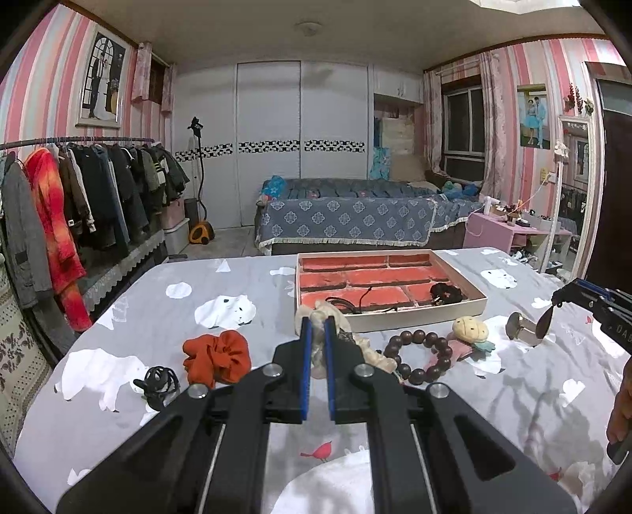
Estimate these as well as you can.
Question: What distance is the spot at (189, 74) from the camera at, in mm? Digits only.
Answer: 2455

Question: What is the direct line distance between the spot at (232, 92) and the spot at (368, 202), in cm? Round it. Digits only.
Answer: 279

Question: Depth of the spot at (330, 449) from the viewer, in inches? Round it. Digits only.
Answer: 7

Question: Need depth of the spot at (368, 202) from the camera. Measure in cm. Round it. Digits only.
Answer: 162

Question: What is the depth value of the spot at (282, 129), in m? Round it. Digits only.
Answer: 3.12

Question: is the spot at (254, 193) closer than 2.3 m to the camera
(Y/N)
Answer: N.

